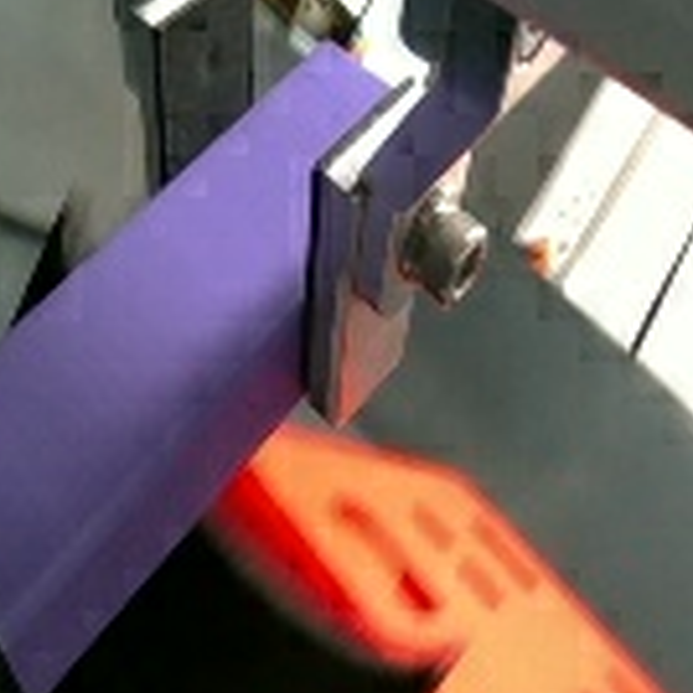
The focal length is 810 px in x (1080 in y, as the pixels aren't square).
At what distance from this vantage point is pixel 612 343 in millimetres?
579

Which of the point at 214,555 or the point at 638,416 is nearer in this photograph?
the point at 214,555

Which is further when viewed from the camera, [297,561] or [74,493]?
[297,561]

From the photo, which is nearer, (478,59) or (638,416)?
(478,59)

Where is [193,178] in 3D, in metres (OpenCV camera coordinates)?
(-0.027, -0.022, 0.140)

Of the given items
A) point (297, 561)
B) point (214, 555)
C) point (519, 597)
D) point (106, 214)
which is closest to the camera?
point (214, 555)

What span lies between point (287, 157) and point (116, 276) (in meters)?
0.035

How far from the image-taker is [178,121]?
141 mm

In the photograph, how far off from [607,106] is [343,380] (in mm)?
628

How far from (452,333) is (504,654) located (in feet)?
1.160

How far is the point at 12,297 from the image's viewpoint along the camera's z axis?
0.340 m

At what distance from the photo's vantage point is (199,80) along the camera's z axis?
140 mm

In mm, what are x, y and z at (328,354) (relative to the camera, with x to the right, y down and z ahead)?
(-3, 1, 128)

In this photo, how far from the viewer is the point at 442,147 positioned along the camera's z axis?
0.112m

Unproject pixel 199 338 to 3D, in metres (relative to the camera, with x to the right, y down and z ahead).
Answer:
(-0.023, -0.001, 0.124)

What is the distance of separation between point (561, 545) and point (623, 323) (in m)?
0.159

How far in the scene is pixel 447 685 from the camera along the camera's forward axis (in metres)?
0.213

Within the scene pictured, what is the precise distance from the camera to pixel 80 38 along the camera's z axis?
1.512 ft

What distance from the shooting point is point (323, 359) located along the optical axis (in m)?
0.129

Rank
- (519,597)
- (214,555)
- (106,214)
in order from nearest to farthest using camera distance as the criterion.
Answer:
(214,555) → (519,597) → (106,214)

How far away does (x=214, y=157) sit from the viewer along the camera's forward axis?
0.467ft
